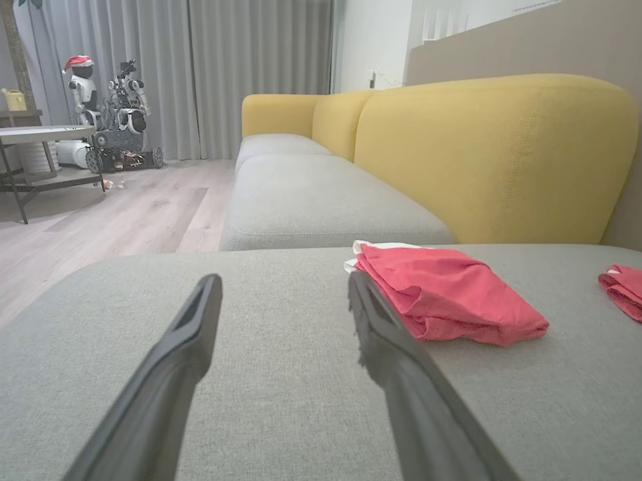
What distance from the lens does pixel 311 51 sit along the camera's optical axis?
3454 mm

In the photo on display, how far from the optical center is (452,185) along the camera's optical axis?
90.9cm

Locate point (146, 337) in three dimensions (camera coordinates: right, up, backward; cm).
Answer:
(-18.2, -10.2, -31.7)

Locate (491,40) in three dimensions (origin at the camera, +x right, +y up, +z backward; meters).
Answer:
(0.610, 0.719, -1.248)

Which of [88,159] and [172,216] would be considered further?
[88,159]

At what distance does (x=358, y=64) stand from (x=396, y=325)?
2.92 meters

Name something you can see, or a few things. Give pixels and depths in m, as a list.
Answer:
- low table [13,136]: 1.453 m

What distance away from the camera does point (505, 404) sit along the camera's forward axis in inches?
11.03

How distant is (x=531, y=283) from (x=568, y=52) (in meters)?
0.84

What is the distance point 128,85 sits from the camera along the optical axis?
290.3 centimetres

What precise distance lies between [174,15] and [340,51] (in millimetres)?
1660

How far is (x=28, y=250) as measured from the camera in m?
1.28

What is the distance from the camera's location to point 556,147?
711 millimetres

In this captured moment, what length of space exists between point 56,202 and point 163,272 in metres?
2.08

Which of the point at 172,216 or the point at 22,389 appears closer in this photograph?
the point at 22,389

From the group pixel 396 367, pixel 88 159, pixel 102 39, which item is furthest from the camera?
pixel 102 39

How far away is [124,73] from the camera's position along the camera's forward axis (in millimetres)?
2897

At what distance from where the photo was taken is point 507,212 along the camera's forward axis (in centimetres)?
76.6
